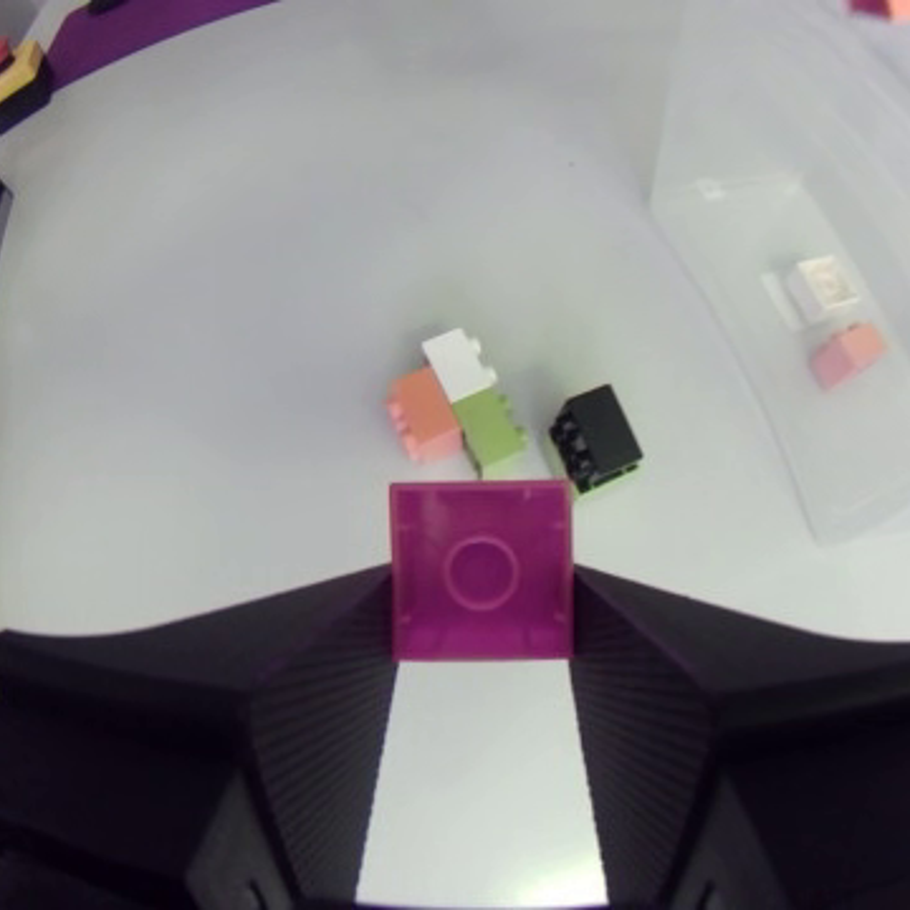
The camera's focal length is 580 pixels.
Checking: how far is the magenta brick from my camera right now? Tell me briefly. That's 9.5 centimeters.
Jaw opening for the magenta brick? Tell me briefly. Just about 3.0 centimeters.
